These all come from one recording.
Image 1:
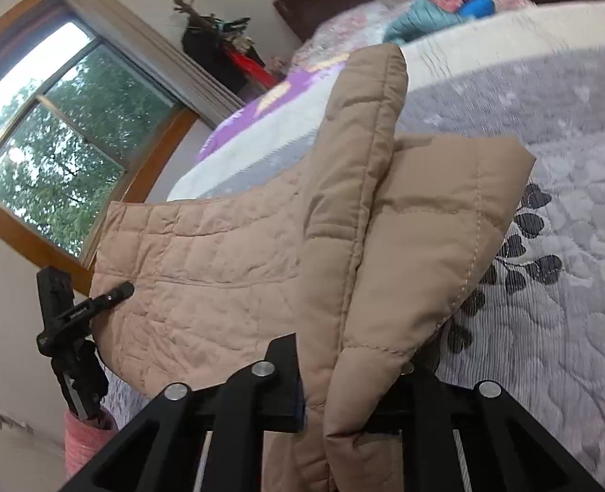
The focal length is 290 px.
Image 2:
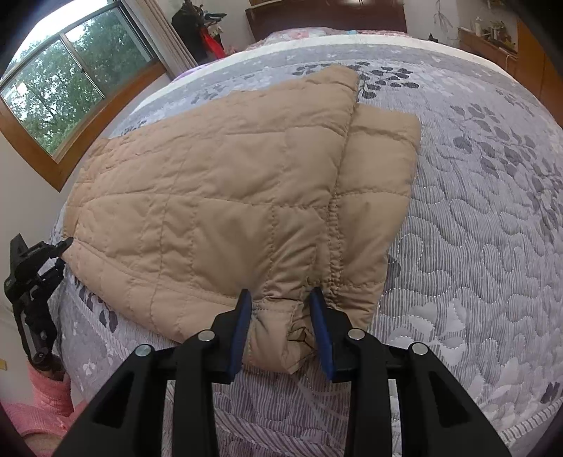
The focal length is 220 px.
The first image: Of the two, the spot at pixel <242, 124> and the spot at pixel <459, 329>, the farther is the spot at pixel <242, 124>.
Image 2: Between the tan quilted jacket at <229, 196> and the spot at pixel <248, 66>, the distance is 44.4 centimetres.
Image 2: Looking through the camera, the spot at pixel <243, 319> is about 9.2 centimetres away.
